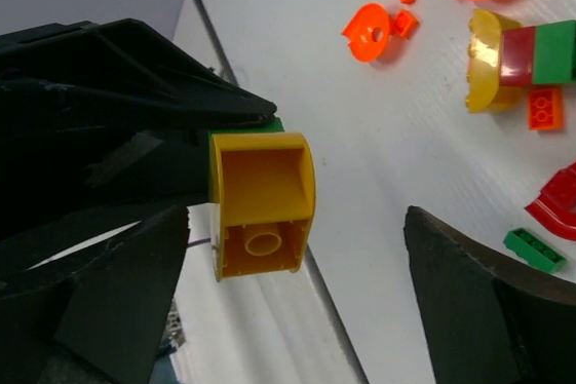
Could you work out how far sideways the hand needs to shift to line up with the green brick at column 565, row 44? right by 136 millimeters
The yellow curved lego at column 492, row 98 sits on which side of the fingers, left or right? right
